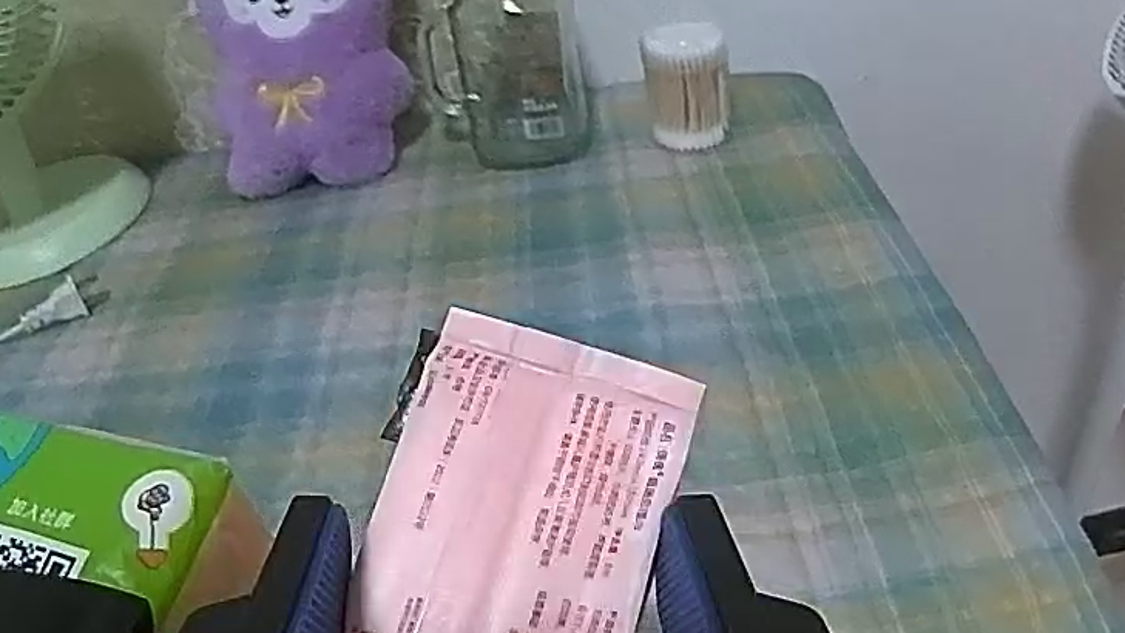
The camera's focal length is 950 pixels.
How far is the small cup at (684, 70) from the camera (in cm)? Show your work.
Real span: about 8.2 cm
Edge pixels: (684, 23), (684, 150)
Apparent span = 150 - 23 = 127 px
Depth = focal length * real span / apparent span = 950 * 8.2 / 127 = 61.3 cm
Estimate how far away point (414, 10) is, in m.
0.686
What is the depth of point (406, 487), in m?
0.125
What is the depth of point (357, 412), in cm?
43.9
